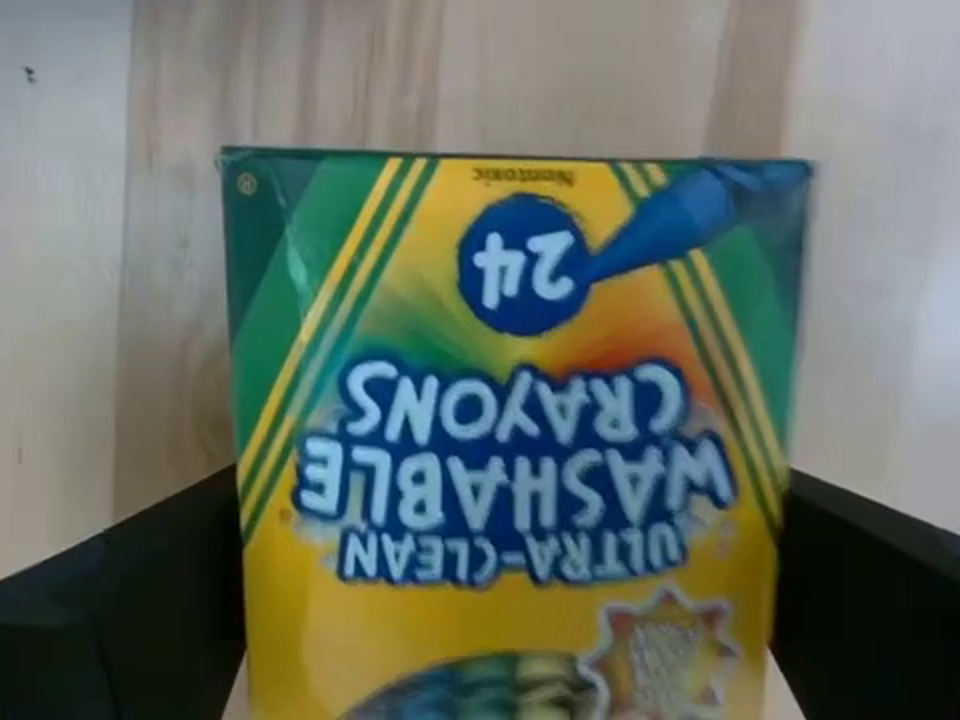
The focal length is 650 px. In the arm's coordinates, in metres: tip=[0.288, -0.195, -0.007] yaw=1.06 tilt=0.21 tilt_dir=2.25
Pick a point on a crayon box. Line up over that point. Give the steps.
Crayon box: at (517, 433)
Spot straight below the gripper: (492, 479)
Error right in the image ≈ -0.003 m
Error up in the image ≈ 0.016 m
Image right, in the arm's axes = (cos(yaw), sin(yaw)) = (cos(1.06), sin(1.06)) = (0.489, 0.872)
Image up, in the arm's axes = (-sin(yaw), cos(yaw)) = (-0.872, 0.489)
Move = error right × image right + error up × image up = -0.003 × (0.489, 0.872) + 0.016 × (-0.872, 0.489) = (-0.015, 0.005) m
Target = tip + move = (0.288, -0.195) + (-0.015, 0.005) = (0.273, -0.190) m
Length of the move = √((-0.015)² + 0.005²) = 0.016 m
Already lined up (within 0.02 m)? 0.016 < 0.02, so yes
